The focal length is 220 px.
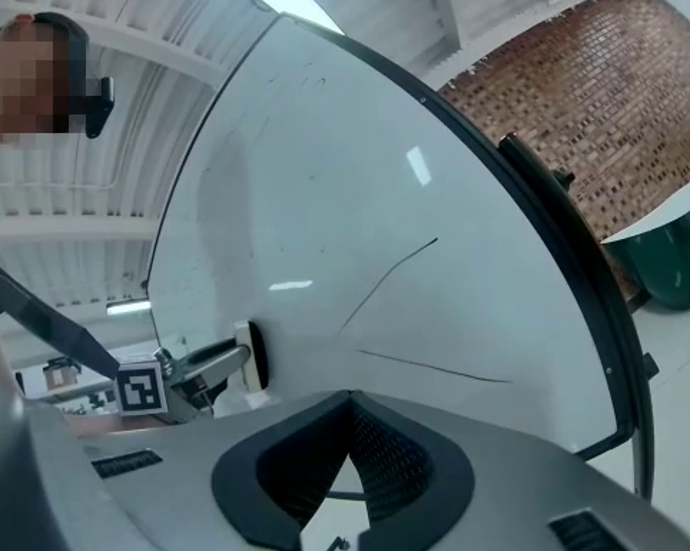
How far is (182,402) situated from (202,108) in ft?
6.244

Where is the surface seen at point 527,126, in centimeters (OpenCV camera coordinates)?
(151.9, -127.2, 127.6)

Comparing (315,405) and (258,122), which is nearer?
(315,405)

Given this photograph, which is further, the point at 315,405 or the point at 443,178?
the point at 443,178

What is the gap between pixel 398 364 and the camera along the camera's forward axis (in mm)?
227

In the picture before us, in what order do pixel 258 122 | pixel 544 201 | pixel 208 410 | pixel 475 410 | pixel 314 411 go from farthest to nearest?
pixel 258 122
pixel 208 410
pixel 475 410
pixel 544 201
pixel 314 411

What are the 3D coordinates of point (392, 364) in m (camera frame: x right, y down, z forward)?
(0.054, 0.101, 0.230)

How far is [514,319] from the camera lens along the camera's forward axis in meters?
0.165

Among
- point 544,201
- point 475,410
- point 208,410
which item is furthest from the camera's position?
point 208,410

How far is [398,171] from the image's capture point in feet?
0.701

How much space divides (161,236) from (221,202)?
50.1 centimetres

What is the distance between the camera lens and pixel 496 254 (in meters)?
0.172

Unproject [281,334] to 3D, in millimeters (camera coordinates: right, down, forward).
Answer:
(-99, 90, 320)

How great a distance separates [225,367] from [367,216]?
272 mm

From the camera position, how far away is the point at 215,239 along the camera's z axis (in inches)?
16.33

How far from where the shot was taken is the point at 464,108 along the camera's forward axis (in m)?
1.524

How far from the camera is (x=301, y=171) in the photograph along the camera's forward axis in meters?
0.282

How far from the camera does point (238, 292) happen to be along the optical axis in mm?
377

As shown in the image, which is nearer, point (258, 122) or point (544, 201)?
point (544, 201)

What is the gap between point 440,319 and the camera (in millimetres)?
202

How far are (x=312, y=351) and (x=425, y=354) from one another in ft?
0.505

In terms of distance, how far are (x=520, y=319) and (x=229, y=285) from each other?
0.447 m

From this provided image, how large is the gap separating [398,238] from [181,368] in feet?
1.077
